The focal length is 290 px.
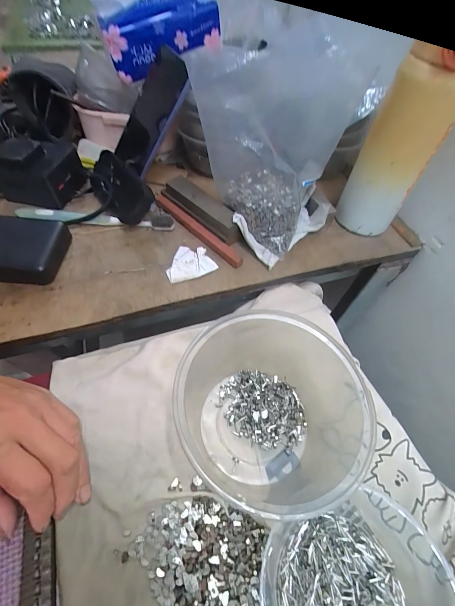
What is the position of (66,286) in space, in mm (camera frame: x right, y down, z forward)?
(-166, -17, 302)

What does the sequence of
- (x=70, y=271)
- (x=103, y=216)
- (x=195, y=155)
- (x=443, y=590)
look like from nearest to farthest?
(x=443, y=590), (x=70, y=271), (x=103, y=216), (x=195, y=155)

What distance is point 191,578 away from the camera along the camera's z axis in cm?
19.8

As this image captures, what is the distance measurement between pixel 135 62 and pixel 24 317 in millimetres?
336

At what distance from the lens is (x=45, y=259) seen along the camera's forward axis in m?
0.29

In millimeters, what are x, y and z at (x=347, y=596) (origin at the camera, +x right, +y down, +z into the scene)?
(81, 197, 197)

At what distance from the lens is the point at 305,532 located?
0.703ft

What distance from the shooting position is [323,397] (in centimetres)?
28.9

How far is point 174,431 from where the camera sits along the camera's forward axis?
0.830 feet

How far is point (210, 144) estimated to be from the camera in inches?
14.60

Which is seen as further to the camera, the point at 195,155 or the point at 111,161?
the point at 195,155

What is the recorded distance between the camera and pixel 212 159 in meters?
0.39

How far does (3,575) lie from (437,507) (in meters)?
0.33

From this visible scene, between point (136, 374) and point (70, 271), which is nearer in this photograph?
point (136, 374)

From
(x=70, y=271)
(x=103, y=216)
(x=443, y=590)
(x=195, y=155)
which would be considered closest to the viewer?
(x=443, y=590)

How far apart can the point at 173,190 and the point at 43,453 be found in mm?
300

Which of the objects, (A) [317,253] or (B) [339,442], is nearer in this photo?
(B) [339,442]

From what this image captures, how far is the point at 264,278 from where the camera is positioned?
0.33m

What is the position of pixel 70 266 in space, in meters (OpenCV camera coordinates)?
(-0.168, -0.039, 0.314)

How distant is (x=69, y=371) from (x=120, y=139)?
1.083 feet

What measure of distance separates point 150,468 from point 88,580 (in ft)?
0.24

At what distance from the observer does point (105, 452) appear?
9.49 inches

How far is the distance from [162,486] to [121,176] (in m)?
0.35
